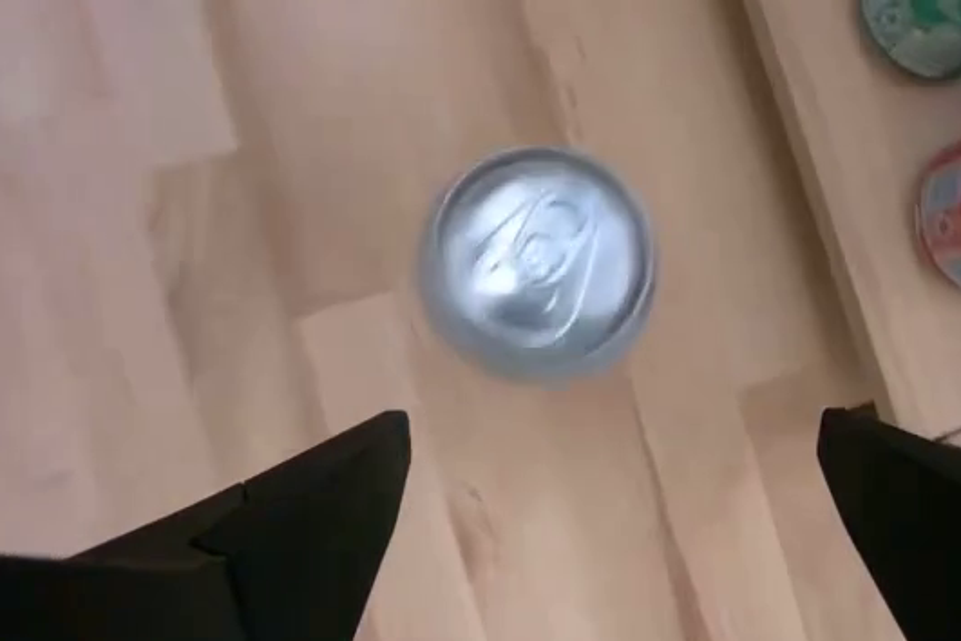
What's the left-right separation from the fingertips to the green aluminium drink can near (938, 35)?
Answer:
11.8 centimeters right.
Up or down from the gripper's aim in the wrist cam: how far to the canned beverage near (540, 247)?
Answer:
2.5 centimeters up.
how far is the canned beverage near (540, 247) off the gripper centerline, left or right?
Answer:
1.7 centimeters left.
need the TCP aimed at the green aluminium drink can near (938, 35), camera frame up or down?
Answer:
Up.
